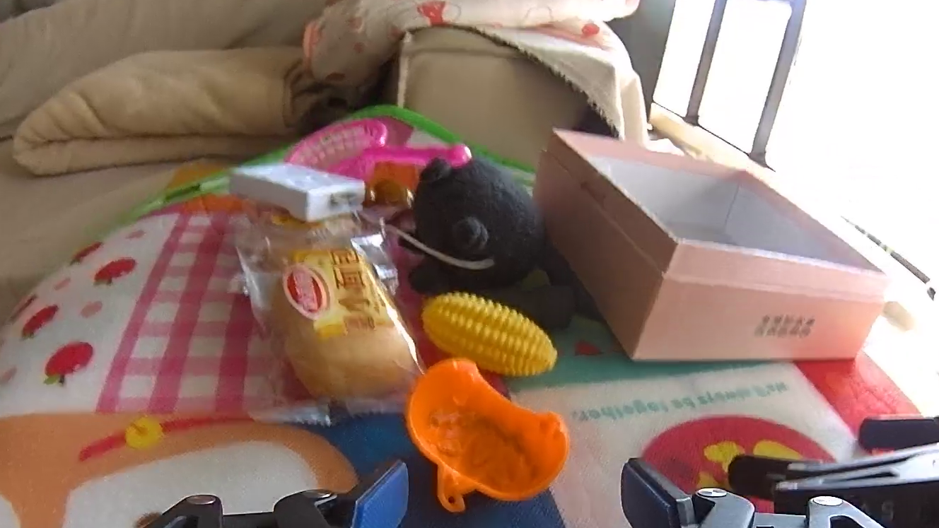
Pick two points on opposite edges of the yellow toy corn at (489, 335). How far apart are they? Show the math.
Physical span ≈ 6.6 cm
Endpoints: (424, 307), (554, 363)
Span in pixels = √((554 - 424)² + (363 - 307)²) = 142 px
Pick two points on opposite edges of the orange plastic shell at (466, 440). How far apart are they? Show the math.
Physical span ≈ 5.8 cm
Endpoints: (407, 403), (544, 488)
Span in pixels = √((544 - 407)² + (488 - 403)²) = 161 px
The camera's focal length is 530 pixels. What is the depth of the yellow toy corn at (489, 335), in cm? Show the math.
Depth = focal length · physical span / span in pixels = 530 · 6.6 / 142 = 24.6 cm
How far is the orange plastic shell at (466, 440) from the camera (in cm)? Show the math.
Depth = focal length · physical span / span in pixels = 530 · 5.8 / 161 = 19.1 cm
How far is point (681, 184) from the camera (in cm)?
42.9
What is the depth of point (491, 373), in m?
0.254
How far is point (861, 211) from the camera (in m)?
2.036
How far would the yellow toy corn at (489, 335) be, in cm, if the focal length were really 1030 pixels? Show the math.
Depth = focal length · physical span / span in pixels = 1030 · 6.6 / 142 = 47.9 cm
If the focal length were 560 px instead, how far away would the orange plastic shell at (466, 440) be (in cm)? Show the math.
Depth = focal length · physical span / span in pixels = 560 · 5.8 / 161 = 20.2 cm
